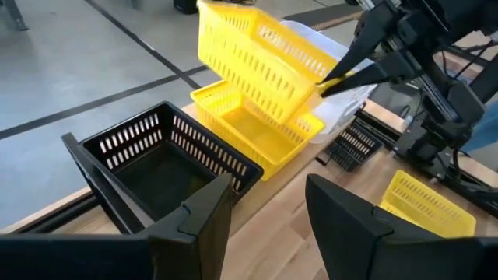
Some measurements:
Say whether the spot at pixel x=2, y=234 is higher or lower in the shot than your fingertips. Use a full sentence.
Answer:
The spot at pixel x=2, y=234 is lower in the shot.
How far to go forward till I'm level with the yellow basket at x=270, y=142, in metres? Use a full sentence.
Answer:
The gripper's remaining advance to be level with the yellow basket at x=270, y=142 is 0.266 metres.
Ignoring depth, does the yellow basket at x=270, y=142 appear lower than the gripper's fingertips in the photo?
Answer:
No.
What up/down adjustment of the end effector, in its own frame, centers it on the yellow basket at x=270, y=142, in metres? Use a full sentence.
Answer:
The TCP, moving up or down in the gripper frame to center on the yellow basket at x=270, y=142, needs to go 0.077 metres down.
